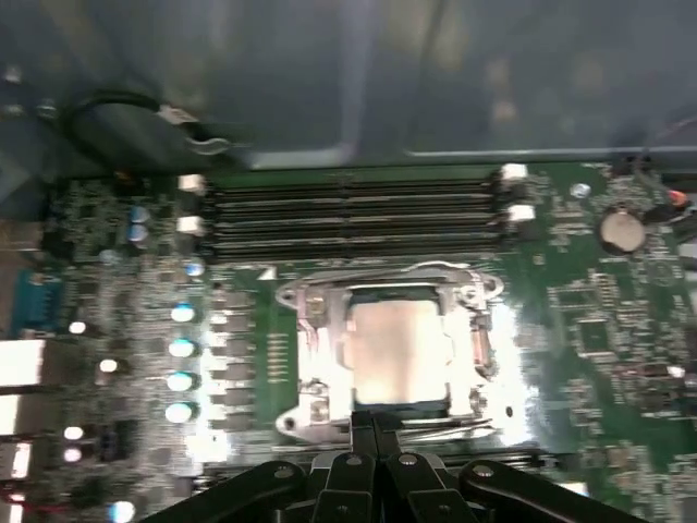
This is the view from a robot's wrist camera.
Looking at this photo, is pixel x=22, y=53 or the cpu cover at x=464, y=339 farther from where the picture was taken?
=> the cpu cover at x=464, y=339
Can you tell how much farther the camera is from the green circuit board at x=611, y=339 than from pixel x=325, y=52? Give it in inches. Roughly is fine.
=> about 2 in
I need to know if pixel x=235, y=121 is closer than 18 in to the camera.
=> yes
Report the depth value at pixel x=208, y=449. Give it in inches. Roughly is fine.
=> about 7 in
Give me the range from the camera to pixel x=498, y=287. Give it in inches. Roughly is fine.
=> about 8 in
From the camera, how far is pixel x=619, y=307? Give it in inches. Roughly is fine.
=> about 8 in
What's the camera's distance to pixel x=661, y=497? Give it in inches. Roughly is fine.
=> about 7 in
